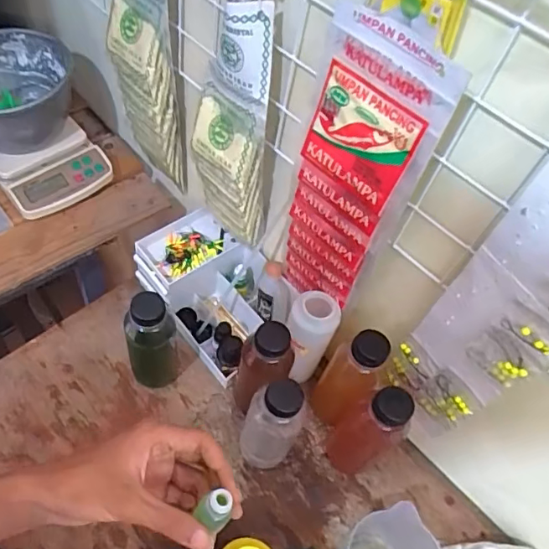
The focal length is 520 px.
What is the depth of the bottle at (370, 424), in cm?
61.4
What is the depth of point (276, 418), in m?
0.593
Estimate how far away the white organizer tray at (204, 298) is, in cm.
76.7
